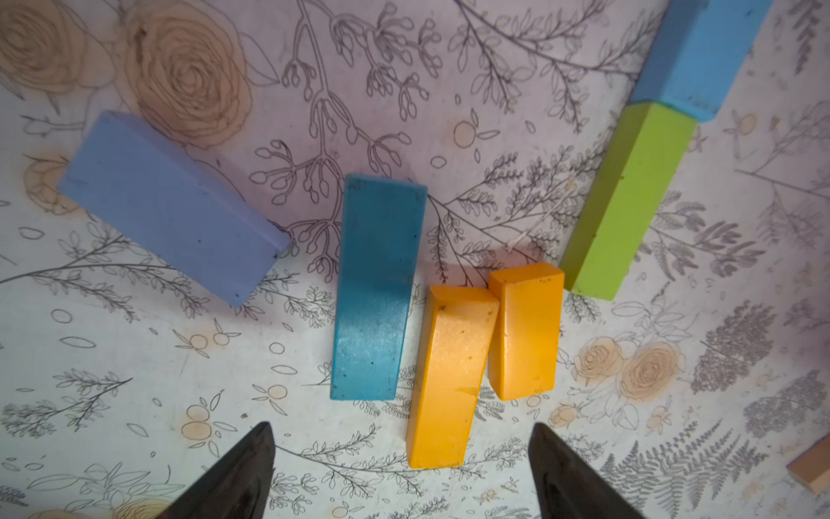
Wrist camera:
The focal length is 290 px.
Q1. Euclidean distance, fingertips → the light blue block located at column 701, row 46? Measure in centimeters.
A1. ~16.3 centimeters

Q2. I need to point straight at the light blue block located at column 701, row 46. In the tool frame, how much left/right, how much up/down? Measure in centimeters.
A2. Right by 10.5 centimeters, up by 10.8 centimeters

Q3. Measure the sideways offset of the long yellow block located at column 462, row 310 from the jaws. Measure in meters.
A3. Right by 0.024 meters

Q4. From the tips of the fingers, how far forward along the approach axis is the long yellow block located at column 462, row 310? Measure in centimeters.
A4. ~3.8 centimeters

